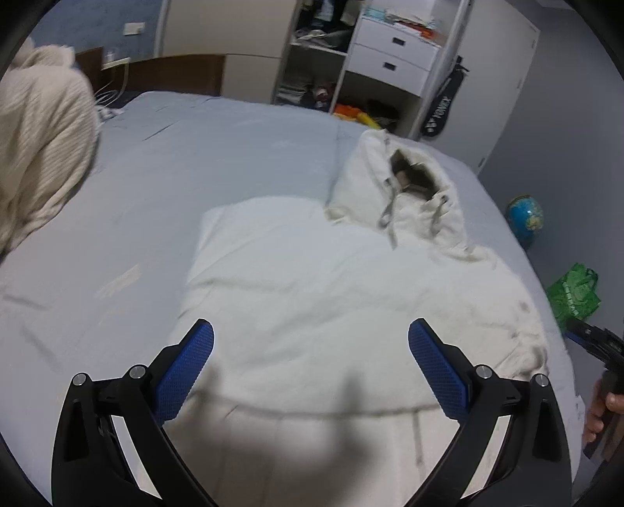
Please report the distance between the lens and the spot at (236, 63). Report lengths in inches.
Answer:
approx. 40.3 in
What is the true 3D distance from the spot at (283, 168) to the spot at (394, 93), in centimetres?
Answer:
approx. 163.8 cm
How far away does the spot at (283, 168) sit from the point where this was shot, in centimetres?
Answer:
approx. 47.0 cm
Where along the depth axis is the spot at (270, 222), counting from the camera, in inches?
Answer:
approx. 11.9 in
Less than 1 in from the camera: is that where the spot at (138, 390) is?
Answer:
nope
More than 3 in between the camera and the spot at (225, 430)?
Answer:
yep
